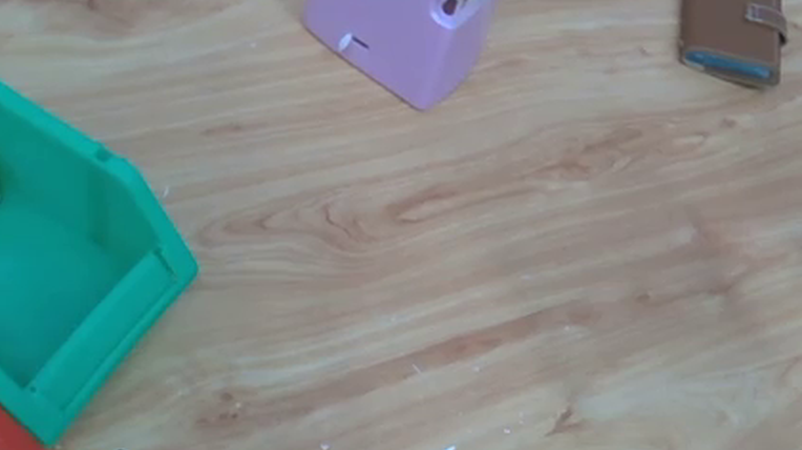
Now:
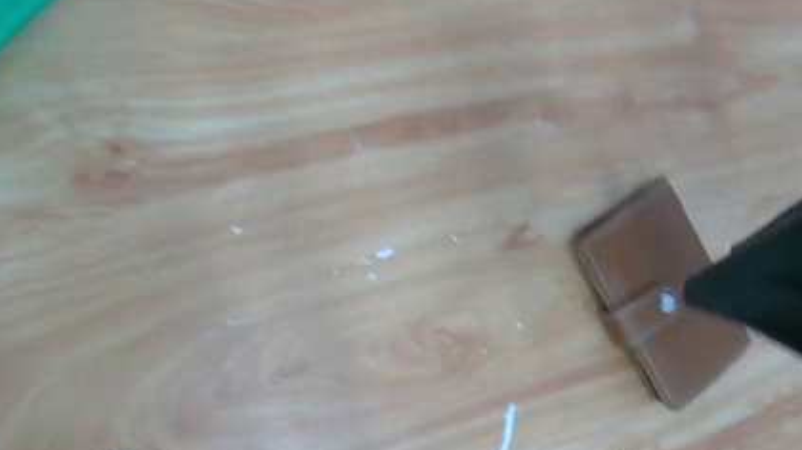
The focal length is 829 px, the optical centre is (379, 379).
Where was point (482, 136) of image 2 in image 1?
[519, 345]
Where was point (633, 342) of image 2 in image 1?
out of view
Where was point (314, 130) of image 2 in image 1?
[378, 361]
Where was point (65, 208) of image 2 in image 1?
[192, 446]
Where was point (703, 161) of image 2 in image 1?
[725, 335]
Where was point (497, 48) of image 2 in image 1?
[521, 275]
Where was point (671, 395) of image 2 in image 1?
out of view
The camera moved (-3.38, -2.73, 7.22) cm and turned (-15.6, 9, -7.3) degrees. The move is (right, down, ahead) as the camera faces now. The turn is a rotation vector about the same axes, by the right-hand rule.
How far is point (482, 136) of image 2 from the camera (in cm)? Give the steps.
Same point in image 1: (519, 345)
Lens distortion: small
Corrected for the turn = (519, 345) rotated by (15.6, -9, 7.3) degrees = (409, 124)
Disparity in x = 409 - 482 = -73 px
Pixels from centre = 409 - 379 = 30 px
Depth = (focal length * move right - pixels from centre * move ahead) / disparity = (829 * (-3.38) - 30 * 7.22) / (-73) = (-2802.02 - 216.6) / (-73) = -3018.62 / (-73) = 41.4 cm
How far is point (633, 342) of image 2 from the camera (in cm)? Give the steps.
Same point in image 1: out of view, so can't triangulate
Depth by eye: about 43.2 cm
